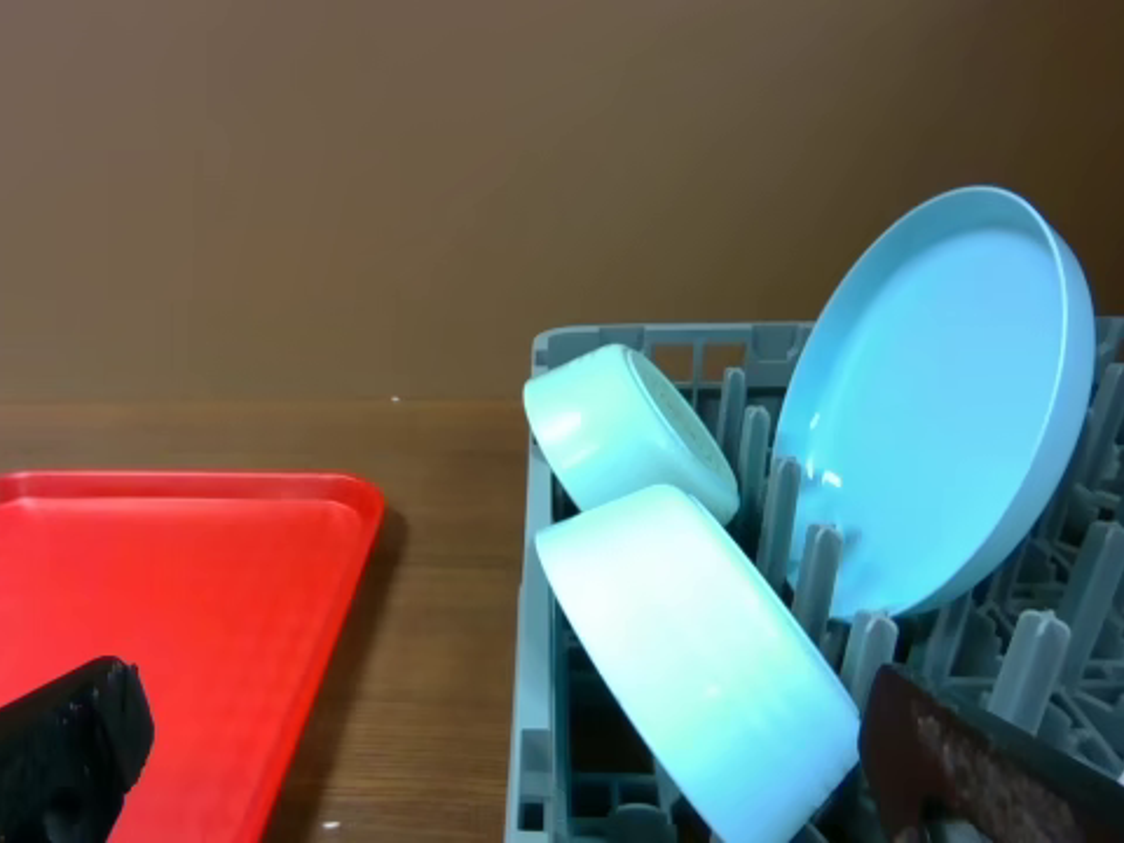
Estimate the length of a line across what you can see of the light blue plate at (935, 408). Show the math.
True size ≈ 17.3 cm
Opposite edges: (831, 614), (1034, 210)
Apparent size = √((1034 - 831)² + (614 - 210)²) = 452 px
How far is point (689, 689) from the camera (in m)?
0.187
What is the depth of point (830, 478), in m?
0.384
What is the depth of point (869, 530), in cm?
34.4
